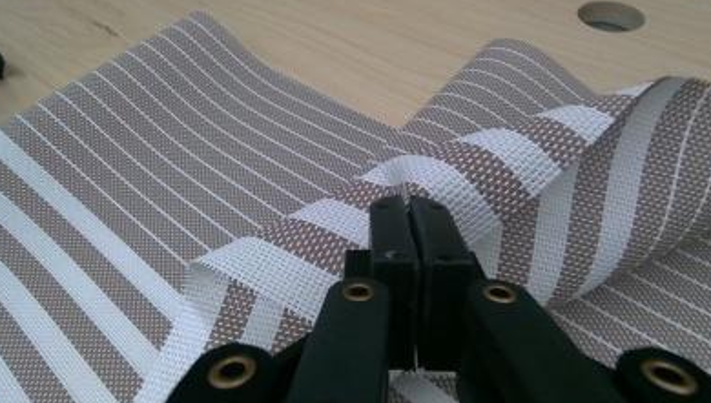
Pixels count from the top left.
Operator: Find the depth of the surface at x=420, y=312.
Robot: Relative to the camera, the surface at x=420, y=312 sits at a depth of 0.078 meters.
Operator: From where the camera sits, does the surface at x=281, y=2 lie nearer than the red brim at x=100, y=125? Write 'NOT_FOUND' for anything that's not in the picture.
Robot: NOT_FOUND
